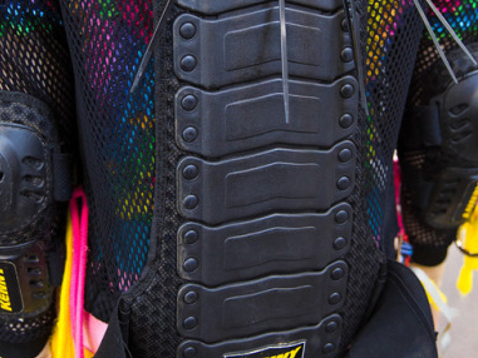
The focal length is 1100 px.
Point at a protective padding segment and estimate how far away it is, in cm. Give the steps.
Pixel: (10, 199)
Opposite edges: (3, 94), (20, 314)
Span in the image = √((20 - 3)² + (314 - 94)²) = 221 px
True span ≈ 20.5 cm
Distance from the camera = focal length · true span / span in the image = 1100 · 20.5 / 221 = 102.0 cm
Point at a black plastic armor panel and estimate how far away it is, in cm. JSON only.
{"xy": [251, 163], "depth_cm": 95.0}
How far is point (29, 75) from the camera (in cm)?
100.6
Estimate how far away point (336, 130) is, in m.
0.977
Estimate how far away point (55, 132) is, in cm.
103.0
